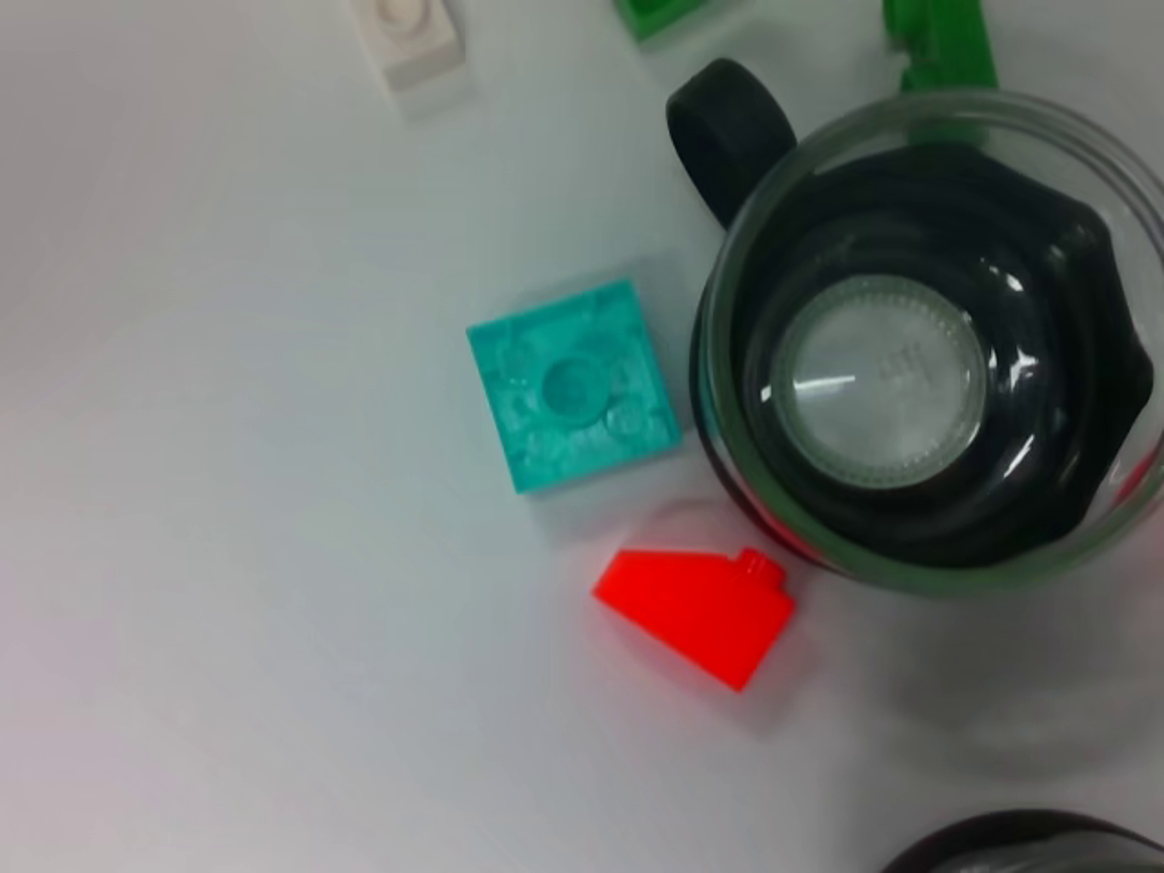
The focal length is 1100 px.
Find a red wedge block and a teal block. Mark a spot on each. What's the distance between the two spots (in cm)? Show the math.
Red wedge block: pixel (701, 610), depth ≈ 20.4 cm
Teal block: pixel (573, 386), depth ≈ 20.9 cm
Difference across the image ≈ 4.8 cm
Depth difference = 20.9 - 20.4 = 0.5 cm
Straight-line distance = √(difference across the image² + depth difference²) = √(4.8² + 0.5²) = 4.8 cm
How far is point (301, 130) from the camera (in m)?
0.216
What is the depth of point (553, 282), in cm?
21.5
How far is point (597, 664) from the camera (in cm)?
21.0
